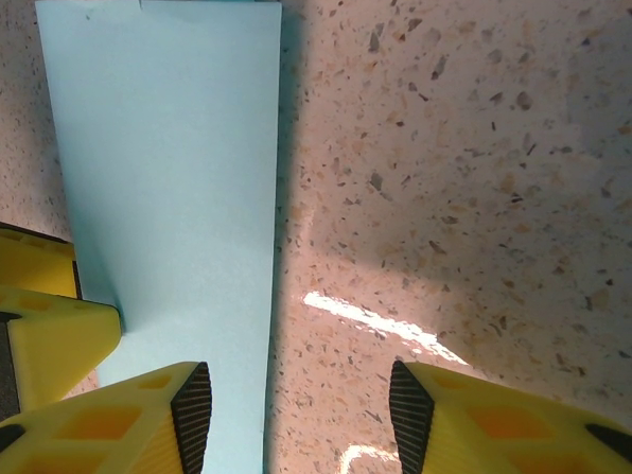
(1) Measure how far the paper near 163,86 sits above or below the gripper's centerline in the wrist view.
Solution: 5.6 cm up.
(2) How far away does the paper near 163,86 sit from the point where this was shot?
Solution: Roughly 12.1 cm.
(3) Sideways move to line up with the paper near 163,86, please.
Solution: 4.0 cm left.
